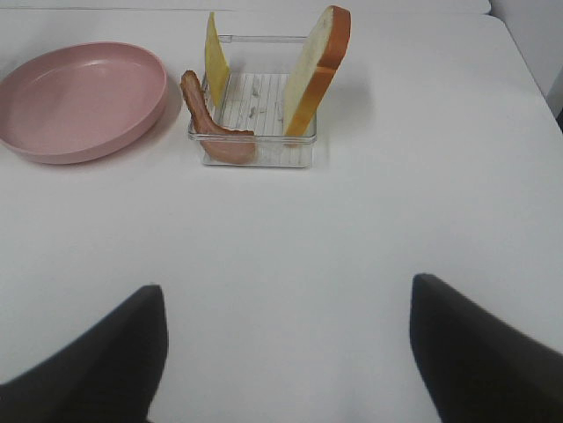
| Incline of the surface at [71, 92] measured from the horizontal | 1 degree |
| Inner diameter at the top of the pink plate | 0.196 m |
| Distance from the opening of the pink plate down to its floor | 0.023 m |
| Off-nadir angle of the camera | 37 degrees |
